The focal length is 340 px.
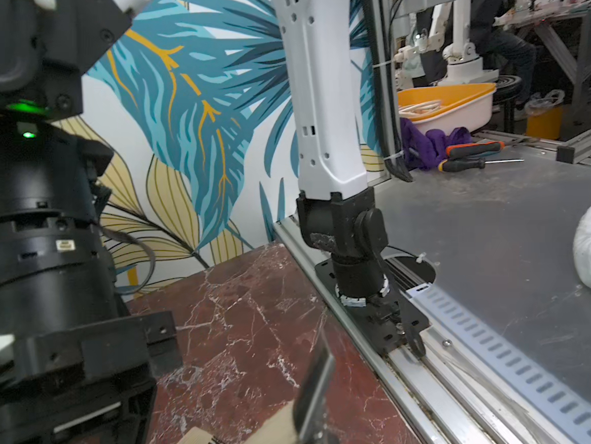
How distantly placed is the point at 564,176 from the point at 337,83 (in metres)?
0.482

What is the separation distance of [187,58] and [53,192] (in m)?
0.481

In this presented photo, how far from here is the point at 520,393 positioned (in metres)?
0.283

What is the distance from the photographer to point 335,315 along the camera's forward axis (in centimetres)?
44.6

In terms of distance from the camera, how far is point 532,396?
0.912ft

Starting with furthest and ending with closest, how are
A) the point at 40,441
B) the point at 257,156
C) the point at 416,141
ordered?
1. the point at 416,141
2. the point at 257,156
3. the point at 40,441

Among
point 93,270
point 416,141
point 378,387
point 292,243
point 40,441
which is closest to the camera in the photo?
point 40,441

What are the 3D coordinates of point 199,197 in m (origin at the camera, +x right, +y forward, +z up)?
(-0.181, 0.667, 0.040)

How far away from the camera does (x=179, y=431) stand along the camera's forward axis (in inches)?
13.77

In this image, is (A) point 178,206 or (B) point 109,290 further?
(A) point 178,206

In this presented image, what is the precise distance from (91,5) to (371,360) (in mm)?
355

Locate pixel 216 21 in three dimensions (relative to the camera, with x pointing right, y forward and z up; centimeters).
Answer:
(-12.6, 59.2, 30.3)

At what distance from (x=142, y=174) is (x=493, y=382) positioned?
0.595 m

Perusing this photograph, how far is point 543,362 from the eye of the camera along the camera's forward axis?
0.989ft

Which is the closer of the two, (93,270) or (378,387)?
(93,270)

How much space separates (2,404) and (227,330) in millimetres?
345

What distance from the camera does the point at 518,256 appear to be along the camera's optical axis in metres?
0.435

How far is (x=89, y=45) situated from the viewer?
0.190 m

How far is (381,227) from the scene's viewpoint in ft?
1.209

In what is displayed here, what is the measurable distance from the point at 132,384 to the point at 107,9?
0.181 meters

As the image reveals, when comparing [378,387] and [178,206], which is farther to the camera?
[178,206]

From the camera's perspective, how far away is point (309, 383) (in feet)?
0.276

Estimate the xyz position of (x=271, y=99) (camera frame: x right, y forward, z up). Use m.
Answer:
(-0.043, 0.660, 0.209)
